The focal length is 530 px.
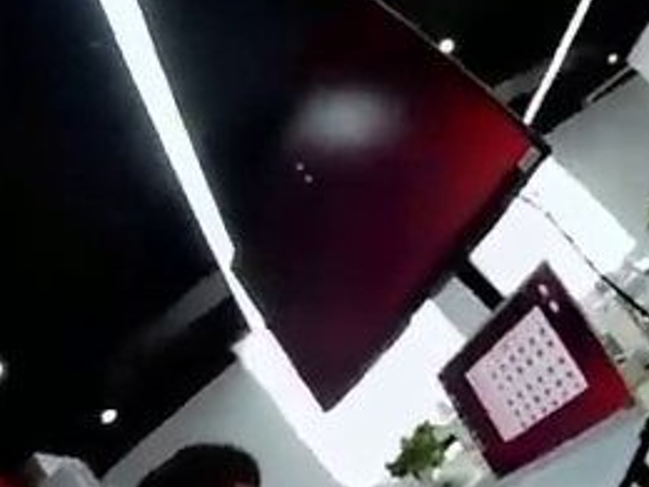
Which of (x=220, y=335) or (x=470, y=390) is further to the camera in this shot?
(x=220, y=335)

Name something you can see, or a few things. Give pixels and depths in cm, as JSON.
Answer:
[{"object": "screen", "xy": [535, 370], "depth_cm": 70.6}]

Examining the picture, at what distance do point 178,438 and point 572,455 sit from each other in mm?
4187

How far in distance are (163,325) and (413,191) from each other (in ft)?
11.352

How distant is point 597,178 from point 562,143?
55.0 cm

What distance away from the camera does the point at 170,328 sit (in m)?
3.879

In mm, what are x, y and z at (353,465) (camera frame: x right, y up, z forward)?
(231, -1811, 4041)

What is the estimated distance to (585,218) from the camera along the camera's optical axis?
495.1 centimetres

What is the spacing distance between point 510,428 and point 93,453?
4.265 meters

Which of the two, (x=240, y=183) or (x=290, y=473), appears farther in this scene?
(x=290, y=473)

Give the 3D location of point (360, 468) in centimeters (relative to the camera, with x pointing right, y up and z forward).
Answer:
(29.2, -182.5, 401.9)

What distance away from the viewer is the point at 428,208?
2.106 feet

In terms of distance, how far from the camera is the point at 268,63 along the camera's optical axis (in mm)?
2912

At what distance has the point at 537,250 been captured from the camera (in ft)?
16.051

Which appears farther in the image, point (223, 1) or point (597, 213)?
point (597, 213)

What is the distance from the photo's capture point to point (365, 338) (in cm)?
78.0

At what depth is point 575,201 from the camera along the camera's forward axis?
505.5cm

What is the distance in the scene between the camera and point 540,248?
4.900 m
